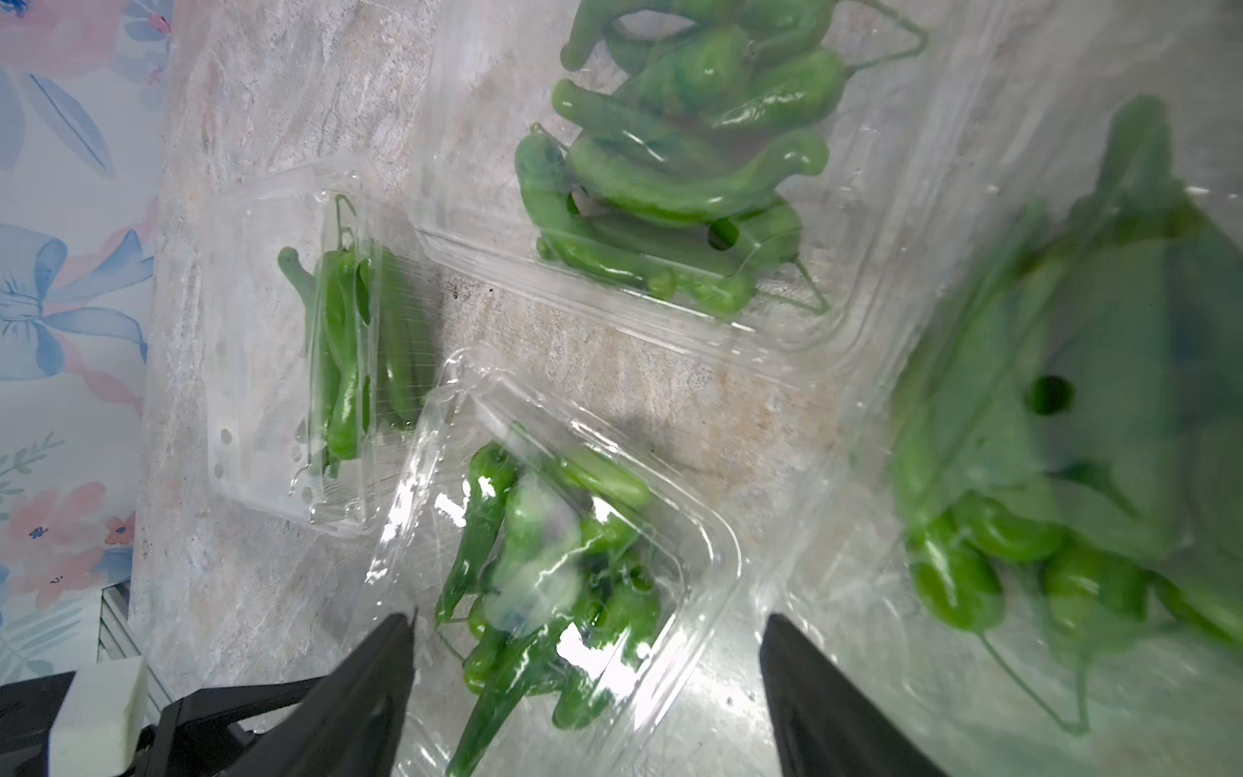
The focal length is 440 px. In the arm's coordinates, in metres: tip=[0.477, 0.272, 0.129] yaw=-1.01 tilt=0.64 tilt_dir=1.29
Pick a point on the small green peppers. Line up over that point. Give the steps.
Small green peppers: at (680, 182)
Where the gripper would land: (712, 510)
Offset right in the picture ≈ 0.000 m
Offset up in the picture ≈ 0.115 m
Picture right, in the arm's axes = (cos(yaw), sin(yaw)) = (cos(-1.01), sin(-1.01)) = (0.532, -0.847)
Picture up, in the arm's axes = (-sin(yaw), cos(yaw)) = (0.847, 0.532)
Move = offset right × picture right + offset up × picture up = 0.000 × (0.532, -0.847) + 0.115 × (0.847, 0.532) = (0.097, 0.061) m
Target = tip + move = (0.477, 0.272) + (0.097, 0.061) = (0.574, 0.333) m
Distance to move = √(0.097² + 0.061²) = 0.115 m
Lined up already (within 0.02 m)? 0.115 ≥ 0.02, so no
